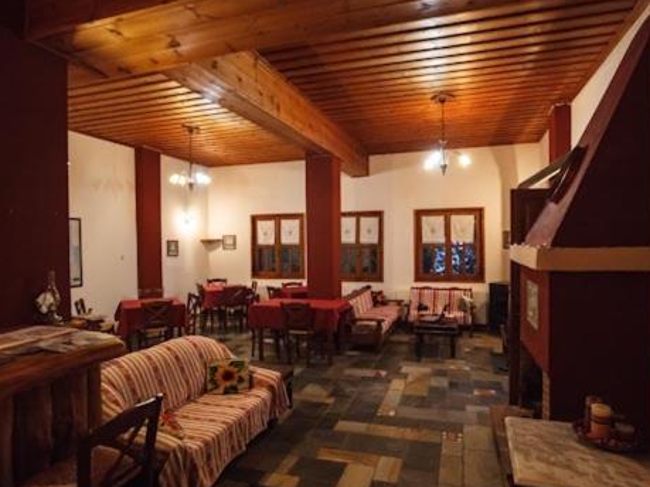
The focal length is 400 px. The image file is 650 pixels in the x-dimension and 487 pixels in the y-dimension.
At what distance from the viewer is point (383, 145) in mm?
7298

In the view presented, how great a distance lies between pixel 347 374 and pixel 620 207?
356cm

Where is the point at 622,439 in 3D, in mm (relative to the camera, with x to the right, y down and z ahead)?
(1278, 843, 1671)

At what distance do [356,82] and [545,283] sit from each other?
2.97 meters

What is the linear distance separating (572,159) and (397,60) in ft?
6.20

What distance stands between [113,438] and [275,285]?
7.18 meters

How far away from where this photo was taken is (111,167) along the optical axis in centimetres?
691

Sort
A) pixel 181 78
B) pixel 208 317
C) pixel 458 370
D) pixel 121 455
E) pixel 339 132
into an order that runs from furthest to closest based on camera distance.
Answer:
pixel 208 317 > pixel 339 132 > pixel 458 370 > pixel 181 78 > pixel 121 455

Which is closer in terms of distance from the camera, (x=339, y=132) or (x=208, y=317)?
(x=339, y=132)

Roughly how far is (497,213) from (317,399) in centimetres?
504

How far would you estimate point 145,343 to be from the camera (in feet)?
20.9

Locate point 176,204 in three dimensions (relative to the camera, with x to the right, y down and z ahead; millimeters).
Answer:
(-3024, -786, 8370)

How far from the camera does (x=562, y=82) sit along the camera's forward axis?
426 cm

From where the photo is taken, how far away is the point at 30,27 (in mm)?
2337

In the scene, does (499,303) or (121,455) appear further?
(499,303)

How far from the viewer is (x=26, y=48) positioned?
7.74ft

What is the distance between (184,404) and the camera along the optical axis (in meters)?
3.08

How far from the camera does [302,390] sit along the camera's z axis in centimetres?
444

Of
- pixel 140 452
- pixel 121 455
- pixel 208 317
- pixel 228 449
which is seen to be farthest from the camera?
pixel 208 317

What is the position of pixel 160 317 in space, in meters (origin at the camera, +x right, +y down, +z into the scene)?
(-2.33, 1.06, 5.81)

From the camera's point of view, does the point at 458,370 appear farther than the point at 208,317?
No

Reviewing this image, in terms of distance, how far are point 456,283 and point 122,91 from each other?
6.12 m

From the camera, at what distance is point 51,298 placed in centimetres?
235
